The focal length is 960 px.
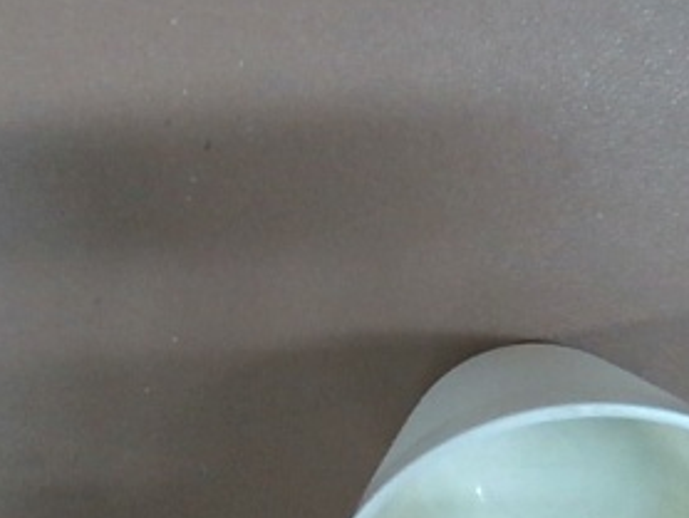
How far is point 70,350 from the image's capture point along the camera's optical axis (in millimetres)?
210

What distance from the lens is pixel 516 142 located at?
19.5 centimetres

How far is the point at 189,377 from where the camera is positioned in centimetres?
20.8

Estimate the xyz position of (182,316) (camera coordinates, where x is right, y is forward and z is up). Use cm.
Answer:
(-3.5, 20.6, -1.2)

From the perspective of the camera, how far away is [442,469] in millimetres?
203

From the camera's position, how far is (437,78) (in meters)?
0.20

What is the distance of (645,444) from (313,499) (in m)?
0.07

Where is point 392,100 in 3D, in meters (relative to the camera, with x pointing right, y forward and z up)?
(0.010, 0.197, 0.032)

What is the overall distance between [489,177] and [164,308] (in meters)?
0.07

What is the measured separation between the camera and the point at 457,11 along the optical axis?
0.634 ft

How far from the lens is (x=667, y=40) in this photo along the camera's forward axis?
190 millimetres

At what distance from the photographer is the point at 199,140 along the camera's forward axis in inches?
7.92

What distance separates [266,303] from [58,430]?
5.6 cm

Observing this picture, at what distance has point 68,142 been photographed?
204mm

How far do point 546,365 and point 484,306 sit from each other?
35 millimetres

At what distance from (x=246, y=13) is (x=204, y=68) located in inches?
0.55

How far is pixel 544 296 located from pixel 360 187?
0.04 m

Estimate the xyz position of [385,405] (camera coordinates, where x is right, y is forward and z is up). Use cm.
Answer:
(0.9, 20.5, -3.1)
